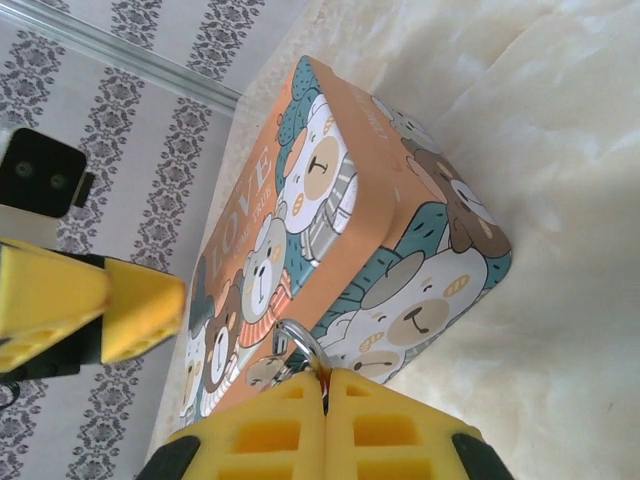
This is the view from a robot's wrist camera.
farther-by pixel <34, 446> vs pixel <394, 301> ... 48 centimetres
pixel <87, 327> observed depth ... 21 centimetres
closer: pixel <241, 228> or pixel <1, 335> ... Pixel <1, 335>
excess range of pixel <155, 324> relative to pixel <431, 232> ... 7 centimetres
